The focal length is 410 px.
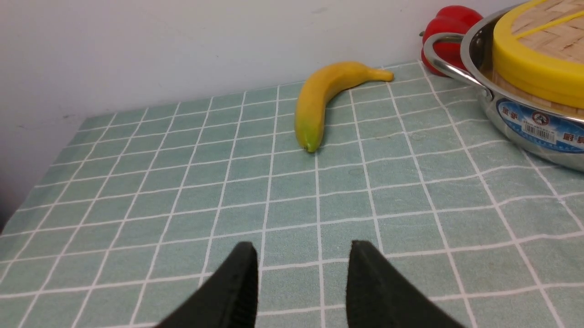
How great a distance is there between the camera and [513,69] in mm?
328

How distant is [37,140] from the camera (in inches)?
23.15

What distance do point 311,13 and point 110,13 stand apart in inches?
9.10

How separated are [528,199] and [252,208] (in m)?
0.217

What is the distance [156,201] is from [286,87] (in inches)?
8.83

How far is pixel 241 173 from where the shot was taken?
1.313 feet

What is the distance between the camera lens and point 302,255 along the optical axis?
30.8 cm

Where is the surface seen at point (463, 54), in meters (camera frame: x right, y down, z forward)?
(0.146, -0.099, 0.357)

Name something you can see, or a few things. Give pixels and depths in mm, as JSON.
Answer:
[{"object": "blue label", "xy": [539, 125], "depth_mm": 293}]

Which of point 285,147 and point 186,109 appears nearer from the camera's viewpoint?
point 285,147

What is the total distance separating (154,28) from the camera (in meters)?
0.489

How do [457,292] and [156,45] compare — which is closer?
[457,292]

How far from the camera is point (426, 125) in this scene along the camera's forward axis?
16.00 inches

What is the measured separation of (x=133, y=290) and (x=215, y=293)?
257 millimetres

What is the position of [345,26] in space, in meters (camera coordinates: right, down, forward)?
(0.061, -0.169, 0.488)

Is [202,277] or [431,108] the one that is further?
[431,108]

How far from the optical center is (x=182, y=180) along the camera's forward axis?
409 mm

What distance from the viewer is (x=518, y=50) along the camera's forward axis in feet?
1.071
